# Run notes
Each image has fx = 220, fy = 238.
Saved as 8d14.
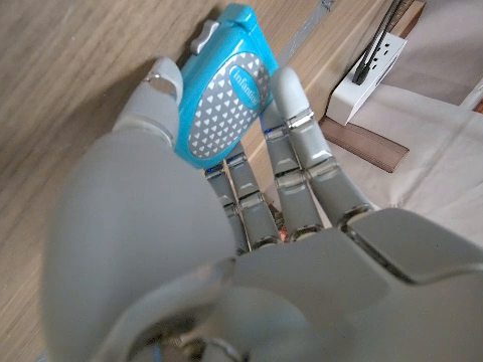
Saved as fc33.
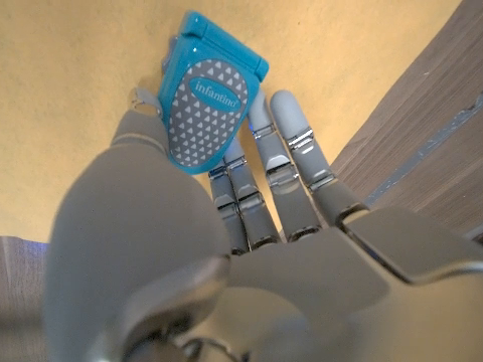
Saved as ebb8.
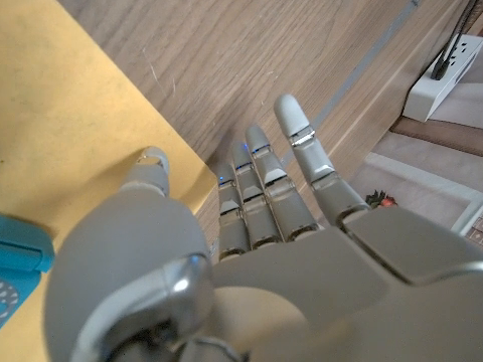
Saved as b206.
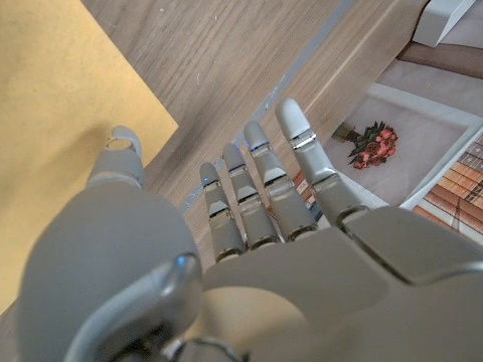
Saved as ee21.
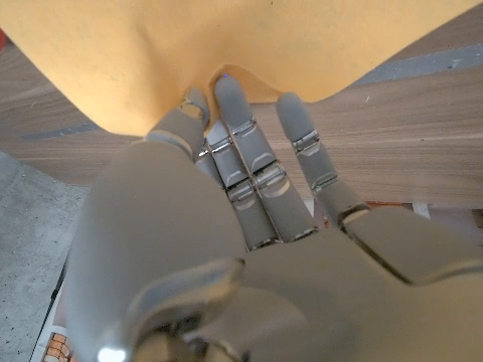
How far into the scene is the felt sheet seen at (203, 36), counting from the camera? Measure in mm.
133
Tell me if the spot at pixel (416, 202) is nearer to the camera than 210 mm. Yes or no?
No.
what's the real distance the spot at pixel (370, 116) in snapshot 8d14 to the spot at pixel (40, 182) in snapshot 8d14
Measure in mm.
506
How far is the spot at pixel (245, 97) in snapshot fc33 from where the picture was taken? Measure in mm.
120
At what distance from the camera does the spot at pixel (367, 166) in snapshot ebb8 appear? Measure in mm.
503
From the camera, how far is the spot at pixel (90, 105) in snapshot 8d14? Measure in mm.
88
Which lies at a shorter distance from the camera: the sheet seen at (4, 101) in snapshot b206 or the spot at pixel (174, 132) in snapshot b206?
sheet seen at (4, 101) in snapshot b206
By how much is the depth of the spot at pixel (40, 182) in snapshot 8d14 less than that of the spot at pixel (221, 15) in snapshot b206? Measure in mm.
82
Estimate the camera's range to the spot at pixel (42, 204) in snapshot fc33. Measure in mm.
171
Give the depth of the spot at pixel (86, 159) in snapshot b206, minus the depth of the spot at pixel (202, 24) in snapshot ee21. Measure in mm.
23
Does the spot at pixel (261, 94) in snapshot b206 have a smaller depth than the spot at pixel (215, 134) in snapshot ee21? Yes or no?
No.
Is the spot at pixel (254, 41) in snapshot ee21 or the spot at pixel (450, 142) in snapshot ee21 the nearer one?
spot at pixel (254, 41) in snapshot ee21
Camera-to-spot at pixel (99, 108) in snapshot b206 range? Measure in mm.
142
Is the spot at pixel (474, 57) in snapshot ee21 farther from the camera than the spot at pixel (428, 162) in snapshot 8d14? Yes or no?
No.
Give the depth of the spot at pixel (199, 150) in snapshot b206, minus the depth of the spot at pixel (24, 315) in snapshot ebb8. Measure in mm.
109
